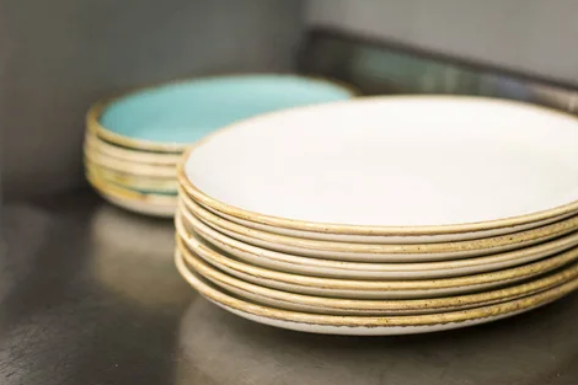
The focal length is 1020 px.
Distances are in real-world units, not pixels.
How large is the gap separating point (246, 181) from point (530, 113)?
11.9 inches

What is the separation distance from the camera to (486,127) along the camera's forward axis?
1.04m

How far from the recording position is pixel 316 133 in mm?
1036

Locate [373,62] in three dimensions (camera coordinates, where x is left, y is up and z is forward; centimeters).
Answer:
(-10, 16, 125)

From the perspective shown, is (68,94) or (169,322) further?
(68,94)

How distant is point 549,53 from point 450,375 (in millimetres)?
452

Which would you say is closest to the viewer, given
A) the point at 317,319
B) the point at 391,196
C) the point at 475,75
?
the point at 317,319

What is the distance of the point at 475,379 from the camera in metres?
0.75

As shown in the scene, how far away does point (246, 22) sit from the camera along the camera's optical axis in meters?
1.30

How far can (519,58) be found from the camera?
111 centimetres

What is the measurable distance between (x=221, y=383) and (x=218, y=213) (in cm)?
13

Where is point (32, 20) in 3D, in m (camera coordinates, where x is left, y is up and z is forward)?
(0.28, 0.19, 1.10)

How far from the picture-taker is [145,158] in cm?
102

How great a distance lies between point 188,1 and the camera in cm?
124

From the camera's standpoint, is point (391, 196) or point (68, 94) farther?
point (68, 94)

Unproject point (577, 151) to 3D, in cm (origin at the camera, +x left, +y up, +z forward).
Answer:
(-27, 4, 96)

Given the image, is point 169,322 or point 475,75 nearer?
point 169,322

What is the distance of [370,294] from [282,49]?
65cm

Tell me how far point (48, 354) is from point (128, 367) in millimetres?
71

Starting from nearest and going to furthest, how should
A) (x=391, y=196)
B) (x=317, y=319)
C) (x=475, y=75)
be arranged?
(x=317, y=319) → (x=391, y=196) → (x=475, y=75)

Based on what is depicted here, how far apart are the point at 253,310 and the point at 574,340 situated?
260 millimetres

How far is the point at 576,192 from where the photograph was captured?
87 cm

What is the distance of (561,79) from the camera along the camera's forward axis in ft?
3.52
